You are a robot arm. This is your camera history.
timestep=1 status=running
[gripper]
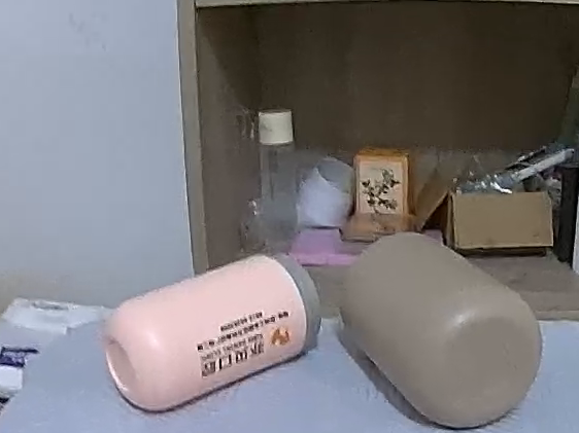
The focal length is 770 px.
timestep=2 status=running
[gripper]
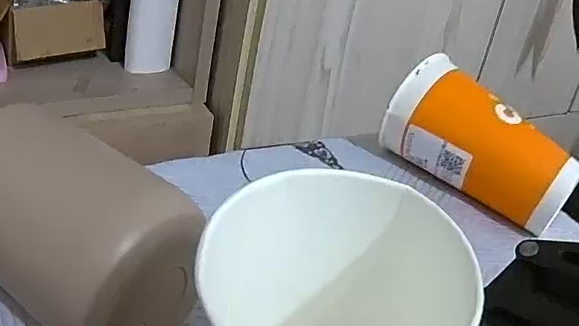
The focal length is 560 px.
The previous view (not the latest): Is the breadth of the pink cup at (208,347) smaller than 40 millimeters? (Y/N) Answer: N
